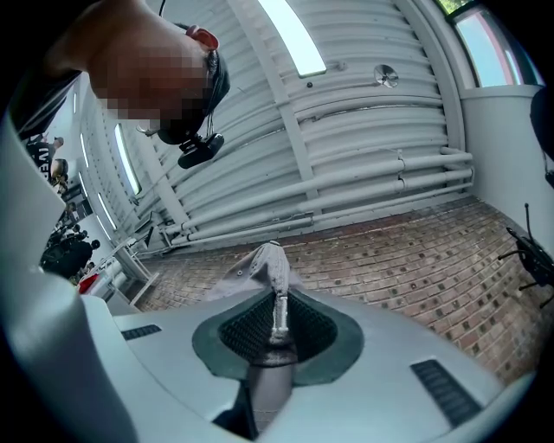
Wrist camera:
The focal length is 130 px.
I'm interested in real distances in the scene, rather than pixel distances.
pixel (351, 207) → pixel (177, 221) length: 233.9 cm
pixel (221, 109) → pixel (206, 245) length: 172.9 cm
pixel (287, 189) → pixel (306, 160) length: 34.6 cm
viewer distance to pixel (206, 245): 172.6 cm
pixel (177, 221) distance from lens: 172.6 cm
